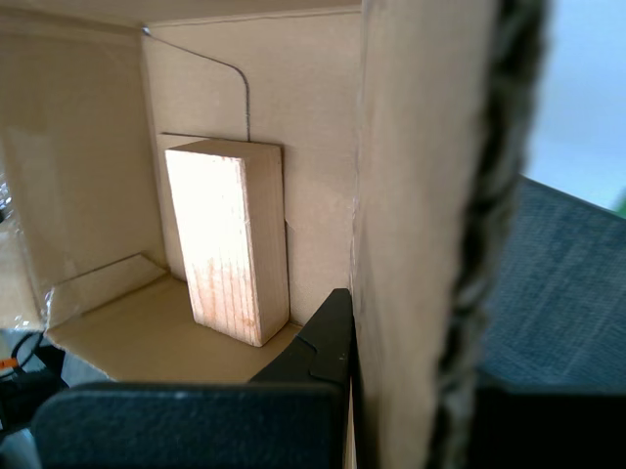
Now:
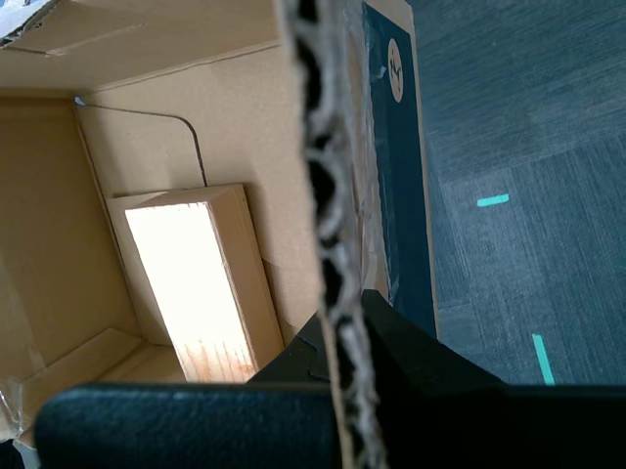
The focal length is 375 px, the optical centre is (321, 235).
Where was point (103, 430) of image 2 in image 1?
on the gripper
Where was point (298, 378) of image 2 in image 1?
on the gripper
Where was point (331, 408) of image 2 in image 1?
on the gripper
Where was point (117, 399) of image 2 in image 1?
on the gripper
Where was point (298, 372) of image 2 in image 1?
on the gripper
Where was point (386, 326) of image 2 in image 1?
on the gripper
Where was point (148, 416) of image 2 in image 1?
on the gripper
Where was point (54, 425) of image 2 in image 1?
on the gripper
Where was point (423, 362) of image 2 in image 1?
on the gripper
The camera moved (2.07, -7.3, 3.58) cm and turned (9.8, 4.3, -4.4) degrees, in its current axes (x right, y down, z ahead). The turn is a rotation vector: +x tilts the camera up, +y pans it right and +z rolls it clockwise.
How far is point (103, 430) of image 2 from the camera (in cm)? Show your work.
Same point in image 1: it moves with the camera, so can't triangulate
Depth by eye: about 3.3 cm
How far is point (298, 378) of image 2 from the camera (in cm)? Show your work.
Same point in image 1: it moves with the camera, so can't triangulate
Depth by eye: about 5.7 cm
